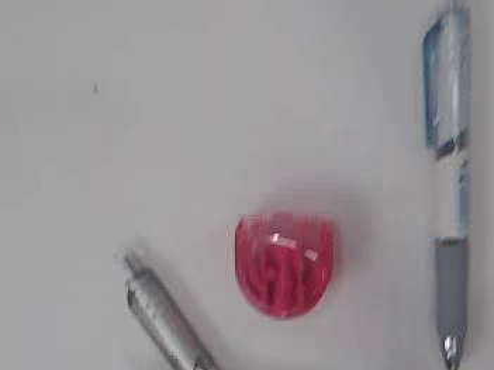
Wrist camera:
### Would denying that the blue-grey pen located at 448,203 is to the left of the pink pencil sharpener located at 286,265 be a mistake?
no

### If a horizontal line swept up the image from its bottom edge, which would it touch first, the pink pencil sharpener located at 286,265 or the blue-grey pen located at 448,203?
the pink pencil sharpener

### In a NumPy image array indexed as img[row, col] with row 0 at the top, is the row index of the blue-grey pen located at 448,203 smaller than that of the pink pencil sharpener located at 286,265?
yes

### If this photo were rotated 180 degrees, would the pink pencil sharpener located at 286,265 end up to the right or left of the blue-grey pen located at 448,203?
right

